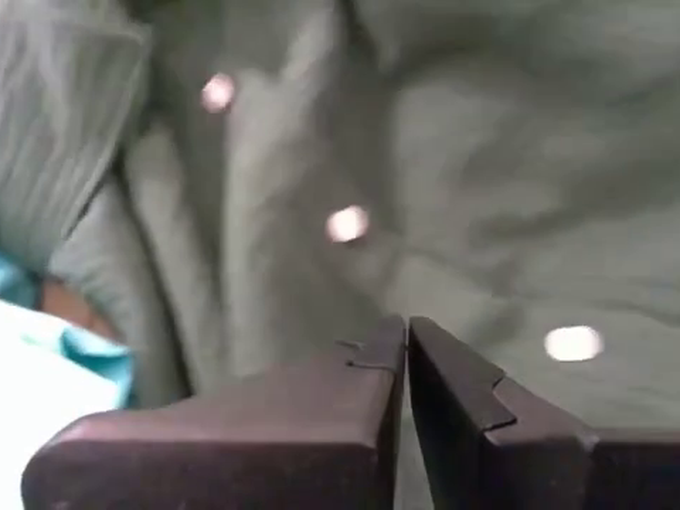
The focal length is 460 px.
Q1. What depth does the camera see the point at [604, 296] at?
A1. 6.8 in

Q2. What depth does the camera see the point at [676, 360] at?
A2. 6.6 in

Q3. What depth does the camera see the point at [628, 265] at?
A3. 6.7 in

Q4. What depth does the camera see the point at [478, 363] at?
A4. 3.1 in

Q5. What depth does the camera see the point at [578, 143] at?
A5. 6.8 in

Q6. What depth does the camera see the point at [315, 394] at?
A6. 2.5 in

